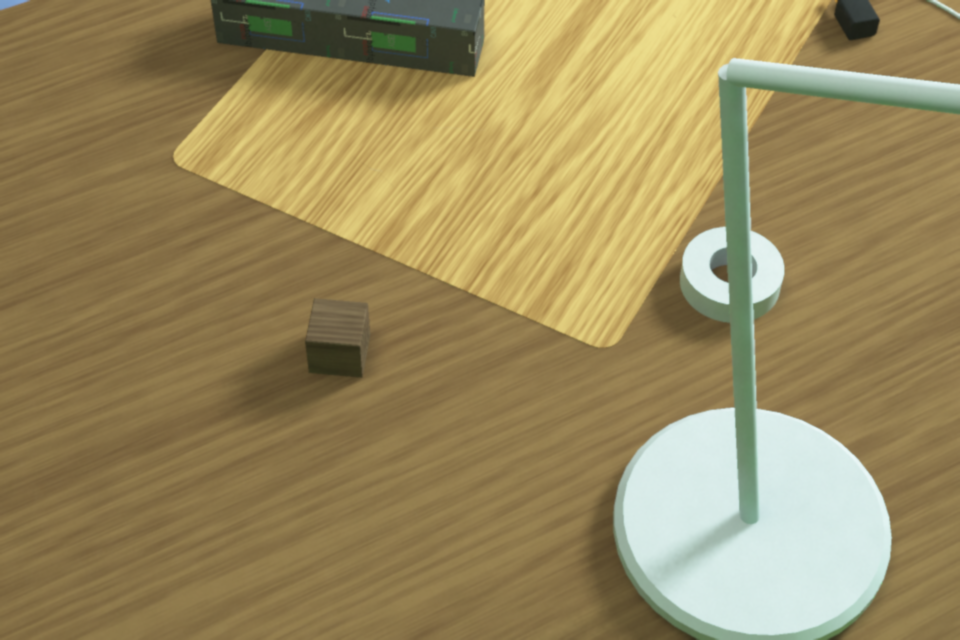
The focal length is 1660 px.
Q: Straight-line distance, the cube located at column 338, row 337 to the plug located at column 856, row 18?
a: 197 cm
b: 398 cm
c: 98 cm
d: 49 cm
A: d
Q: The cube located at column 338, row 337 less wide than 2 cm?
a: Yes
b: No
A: b
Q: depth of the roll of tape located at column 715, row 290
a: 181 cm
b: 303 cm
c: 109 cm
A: c
